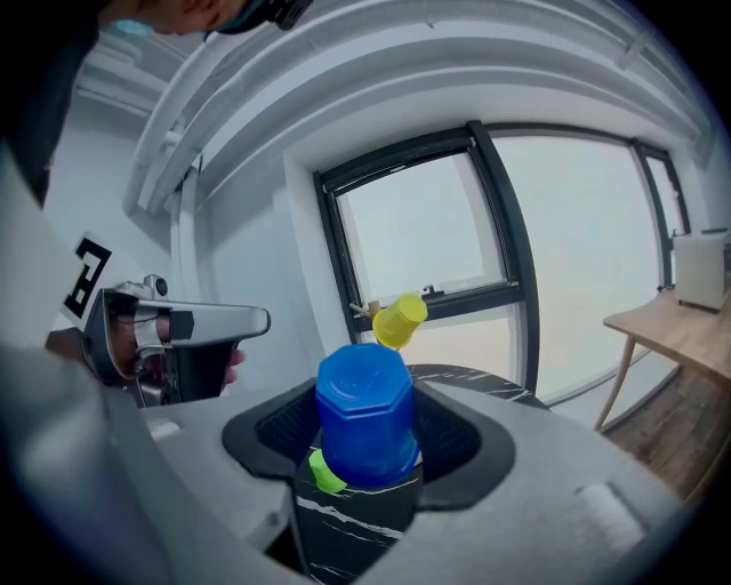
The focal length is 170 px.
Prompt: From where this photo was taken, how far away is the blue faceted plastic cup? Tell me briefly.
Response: 6.6 cm from the camera.

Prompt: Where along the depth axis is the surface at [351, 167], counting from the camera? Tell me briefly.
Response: About 84.0 cm.

